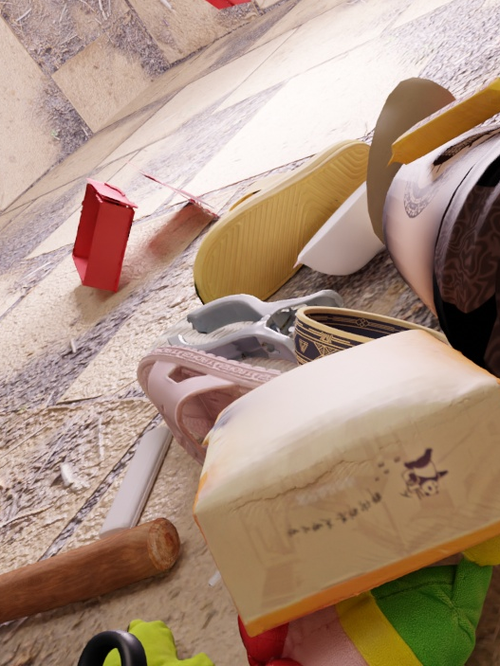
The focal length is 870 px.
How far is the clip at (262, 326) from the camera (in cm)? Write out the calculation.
Edges: (160, 344), (342, 302)
Physical span ≈ 15.7 cm
Span in pixels = √((342 - 160)² + (344 - 302)²) = 187 px
Distance = focal length × physical span / span in pixels = 870 × 15.7 / 187 = 73.0 cm
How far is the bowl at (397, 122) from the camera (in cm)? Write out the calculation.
Edges: (444, 87), (372, 229)
Physical span ≈ 14.3 cm
Span in pixels = √((444 - 372)² + (229 - 87)²) = 159 px
Distance = focal length × physical span / span in pixels = 870 × 14.3 / 159 = 78.2 cm
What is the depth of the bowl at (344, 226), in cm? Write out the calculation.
Edges: (366, 188), (297, 261)
Physical span ≈ 9.7 cm
Span in pixels = √((366 - 297)² + (261 - 188)²) = 100 px
Distance = focal length × physical span / span in pixels = 870 × 9.7 / 100 = 84.4 cm
